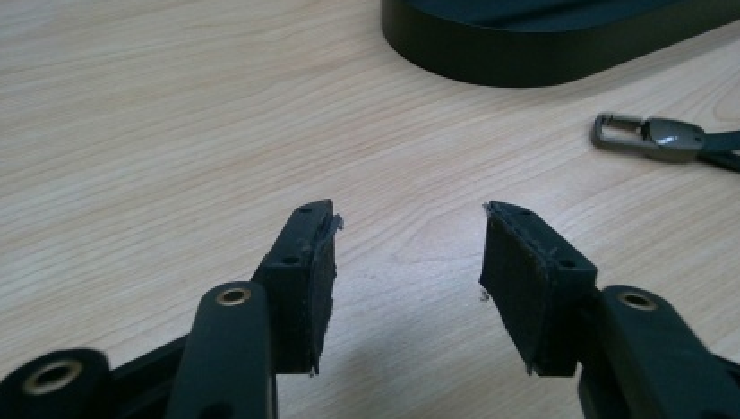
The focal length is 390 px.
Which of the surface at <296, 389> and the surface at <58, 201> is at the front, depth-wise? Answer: The surface at <296, 389> sits closer.
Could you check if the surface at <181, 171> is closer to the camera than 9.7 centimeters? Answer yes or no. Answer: no
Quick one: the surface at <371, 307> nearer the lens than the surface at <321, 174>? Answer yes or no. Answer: yes
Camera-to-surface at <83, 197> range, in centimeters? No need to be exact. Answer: About 17 centimeters from the camera.
